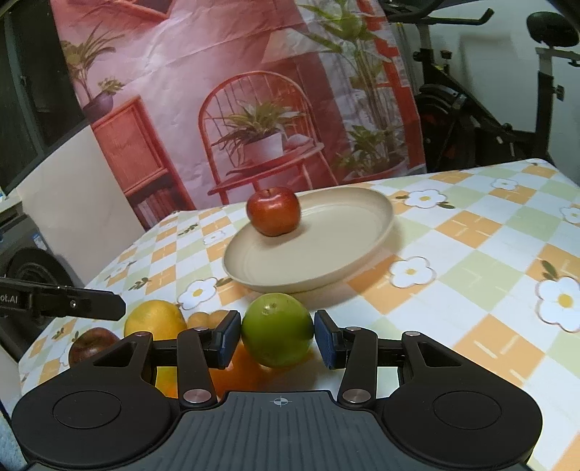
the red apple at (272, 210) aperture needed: 64 mm
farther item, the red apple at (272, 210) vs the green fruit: the red apple
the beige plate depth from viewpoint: 306 mm
